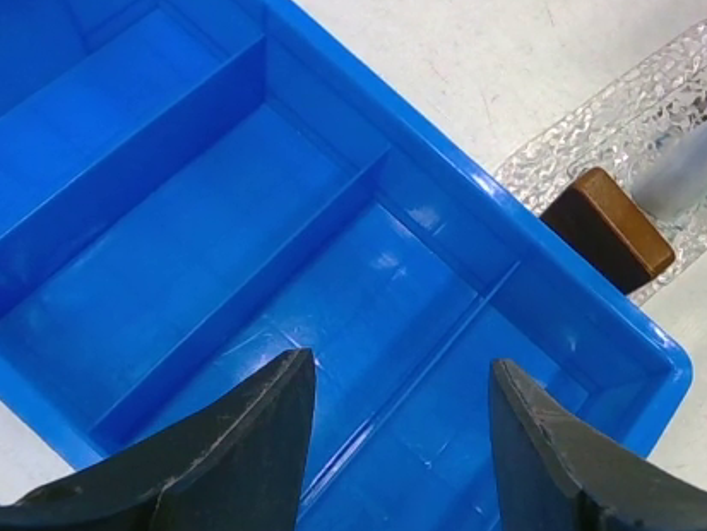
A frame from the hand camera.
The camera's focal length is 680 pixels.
How far forward of the tool tip is the blue bin @ (148, 187), along the tool axis in inches? No need to be exact.
Answer: approx. 7 inches
Align with the blue bin @ (148, 187): left or right?
Answer: left
